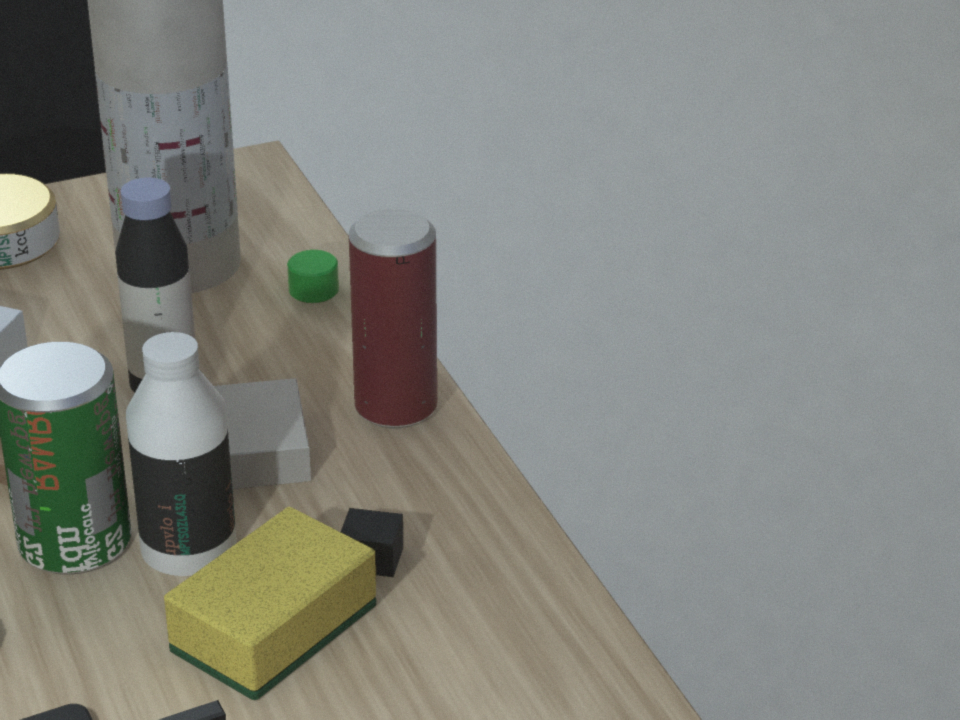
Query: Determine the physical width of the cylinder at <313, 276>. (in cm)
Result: The width of the cylinder at <313, 276> is 3 cm.
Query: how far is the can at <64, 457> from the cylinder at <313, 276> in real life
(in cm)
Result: The can at <64, 457> lies at a distance from the cylinder at <313, 276> of about 32 cm.
